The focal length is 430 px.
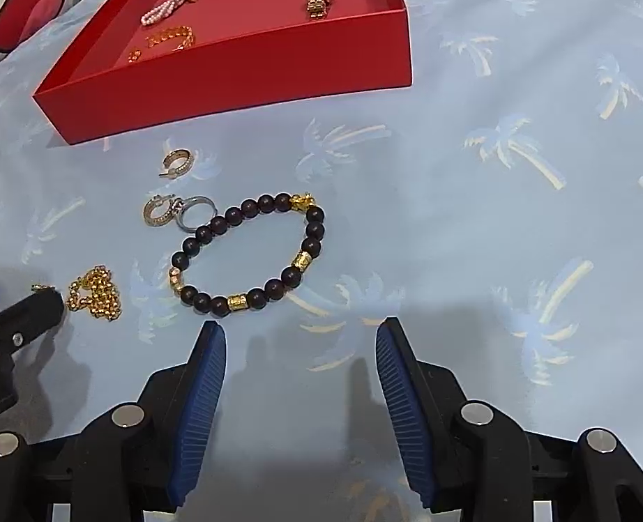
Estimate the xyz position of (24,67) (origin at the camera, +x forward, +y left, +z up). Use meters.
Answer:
(0.383, 0.350, 0.222)

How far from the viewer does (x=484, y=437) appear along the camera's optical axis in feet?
0.24

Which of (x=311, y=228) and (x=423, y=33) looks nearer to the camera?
(x=311, y=228)

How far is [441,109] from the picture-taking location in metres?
0.21

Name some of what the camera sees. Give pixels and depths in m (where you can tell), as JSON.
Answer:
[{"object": "dark bead bracelet", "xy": [253, 255]}, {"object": "red tray", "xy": [243, 72], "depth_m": 0.220}, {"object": "gold chain", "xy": [97, 293]}]

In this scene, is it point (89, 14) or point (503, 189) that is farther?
point (89, 14)

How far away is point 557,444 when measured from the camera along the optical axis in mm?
76

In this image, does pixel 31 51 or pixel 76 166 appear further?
pixel 31 51

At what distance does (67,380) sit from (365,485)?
0.14 meters

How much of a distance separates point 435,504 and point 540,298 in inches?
4.24

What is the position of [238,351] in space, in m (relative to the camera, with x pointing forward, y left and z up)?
(0.164, 0.032, -0.036)

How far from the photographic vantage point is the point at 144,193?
22.2cm

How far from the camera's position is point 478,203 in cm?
18.0

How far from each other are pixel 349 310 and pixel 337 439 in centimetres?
5.0

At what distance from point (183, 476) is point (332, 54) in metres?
0.21

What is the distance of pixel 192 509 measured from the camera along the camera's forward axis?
0.13 metres

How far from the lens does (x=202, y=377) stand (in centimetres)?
9.8

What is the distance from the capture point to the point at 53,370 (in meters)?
0.17
